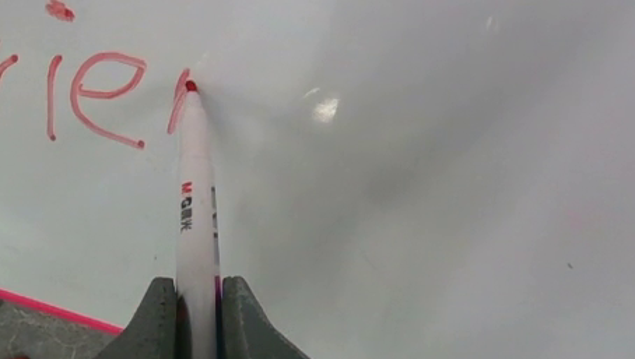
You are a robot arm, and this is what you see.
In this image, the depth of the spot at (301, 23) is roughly 17.0 cm.
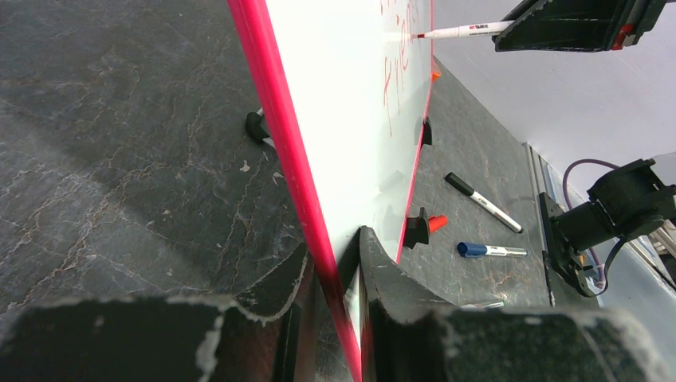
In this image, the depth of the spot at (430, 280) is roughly 29.3 cm.
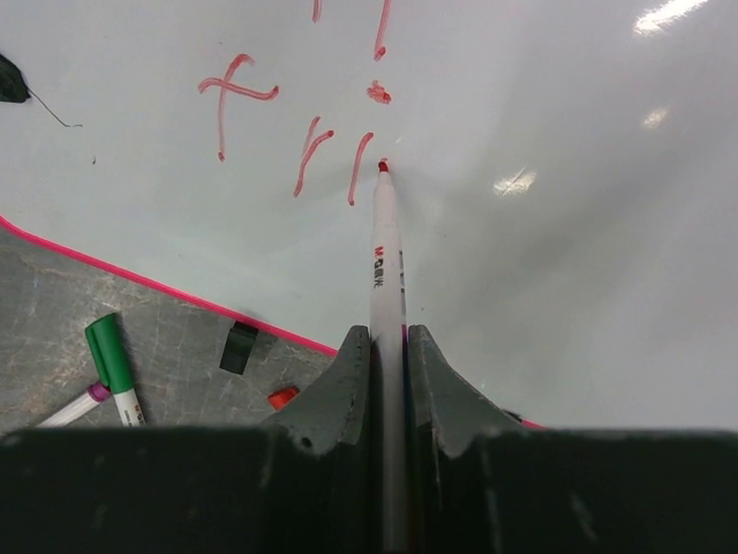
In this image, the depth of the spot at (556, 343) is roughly 22.7 cm.
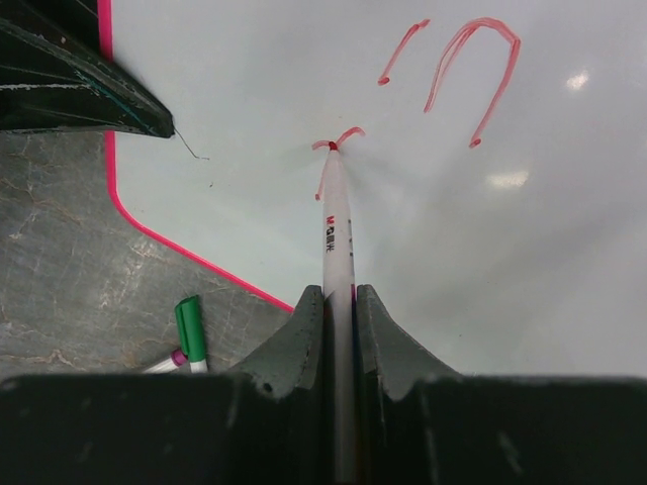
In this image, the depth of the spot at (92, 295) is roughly 29.3 cm.
